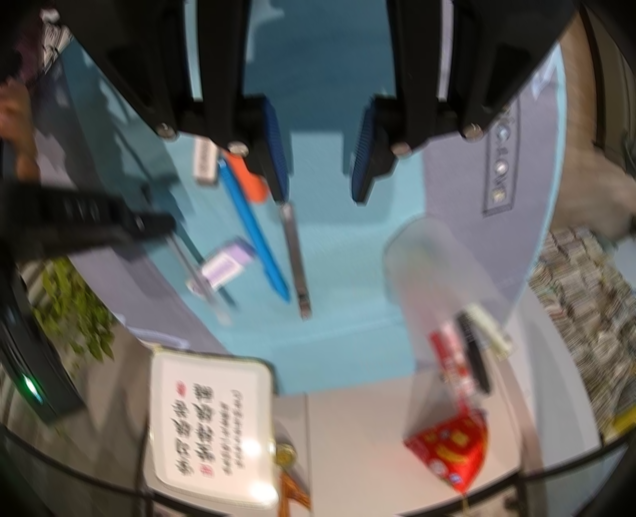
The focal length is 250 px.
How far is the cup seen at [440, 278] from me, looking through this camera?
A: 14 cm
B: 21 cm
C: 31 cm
A
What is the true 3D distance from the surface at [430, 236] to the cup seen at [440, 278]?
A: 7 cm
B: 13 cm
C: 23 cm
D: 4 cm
D
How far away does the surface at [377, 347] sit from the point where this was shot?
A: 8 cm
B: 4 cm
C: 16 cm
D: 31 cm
D
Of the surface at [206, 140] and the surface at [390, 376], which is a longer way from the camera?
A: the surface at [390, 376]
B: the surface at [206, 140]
A
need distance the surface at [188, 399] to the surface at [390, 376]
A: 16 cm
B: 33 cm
B
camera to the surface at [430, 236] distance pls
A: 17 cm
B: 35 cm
A
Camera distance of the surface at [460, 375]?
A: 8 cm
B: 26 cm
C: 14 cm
C
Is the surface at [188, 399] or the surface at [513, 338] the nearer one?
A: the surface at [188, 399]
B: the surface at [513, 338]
A
